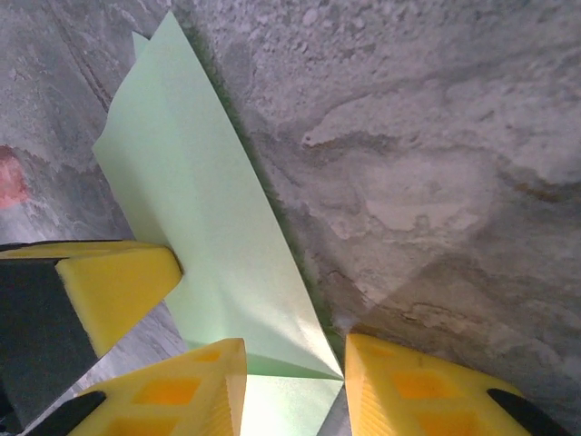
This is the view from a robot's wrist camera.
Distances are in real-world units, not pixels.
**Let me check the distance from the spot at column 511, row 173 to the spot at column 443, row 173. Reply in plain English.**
Straight line: 10 mm.

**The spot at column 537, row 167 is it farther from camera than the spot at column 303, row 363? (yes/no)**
No

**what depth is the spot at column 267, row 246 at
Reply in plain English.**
The depth is 100 mm.

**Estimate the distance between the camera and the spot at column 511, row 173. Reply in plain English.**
That's 54 mm.

